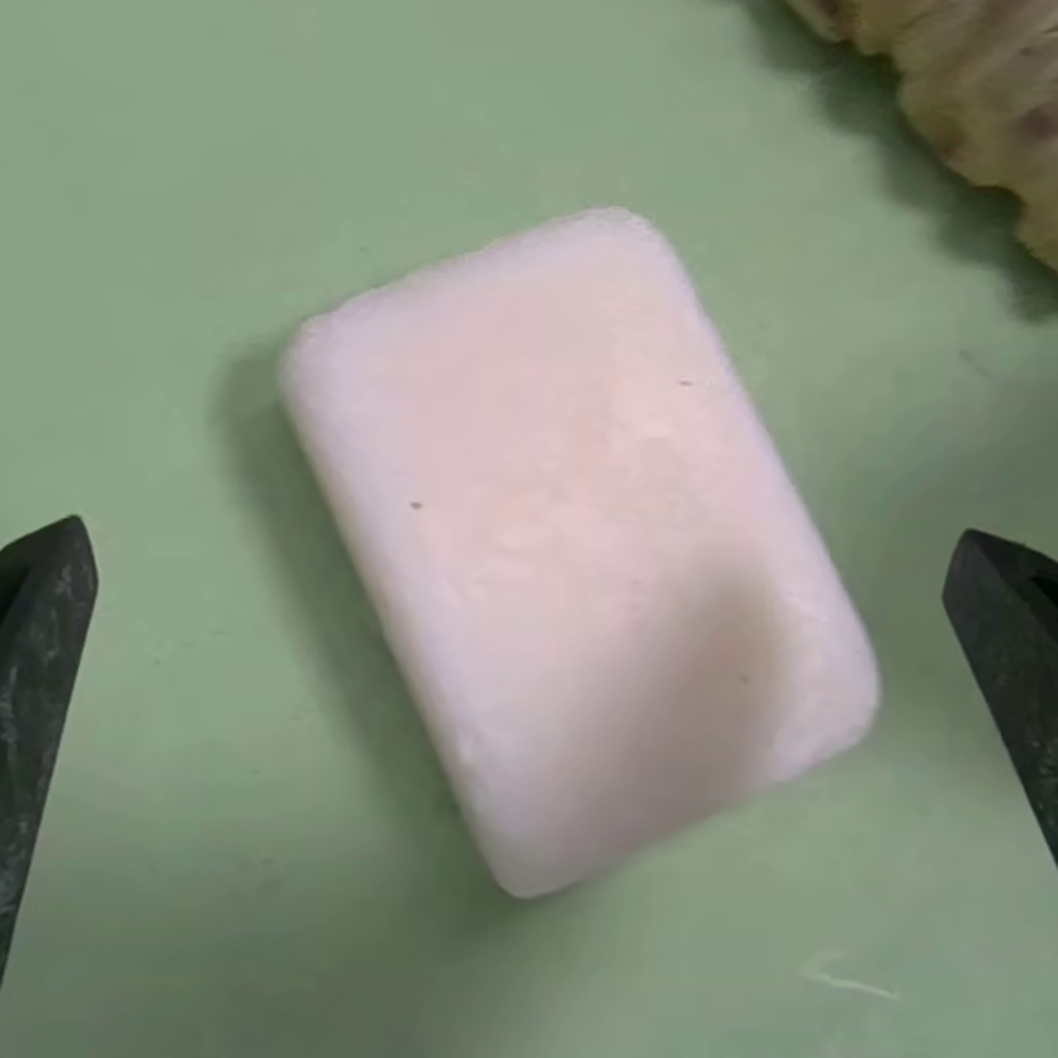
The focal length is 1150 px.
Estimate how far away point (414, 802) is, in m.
0.175
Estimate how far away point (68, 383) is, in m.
0.182
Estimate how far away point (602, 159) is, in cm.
19.5
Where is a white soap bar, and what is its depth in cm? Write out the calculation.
Position in the image: (624, 631)
Edges: (458, 258), (706, 816)
Apparent span = √((706 − 458)² + (816 − 258)²) = 611 px
True span ≈ 8.3 cm
Distance from the camera = focal length × true span / apparent span = 1150 × 8.3 / 611 = 15.6 cm
